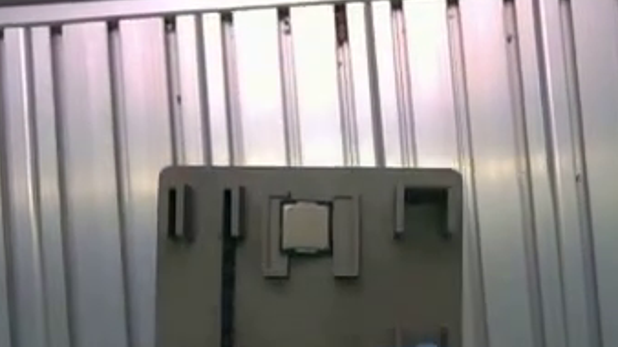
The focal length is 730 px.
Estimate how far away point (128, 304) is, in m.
0.50
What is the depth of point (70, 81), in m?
0.50
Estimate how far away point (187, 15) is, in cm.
50.8
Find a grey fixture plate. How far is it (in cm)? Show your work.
Location: (311, 300)
Opposite edges: (158, 325), (459, 330)
Size in pixels = √((459 − 158)² + (330 − 325)²) = 301 px
Physical size ≈ 20.5 cm
Depth = focal length × physical size / size in pixels = 730 × 20.5 / 301 = 49.7 cm
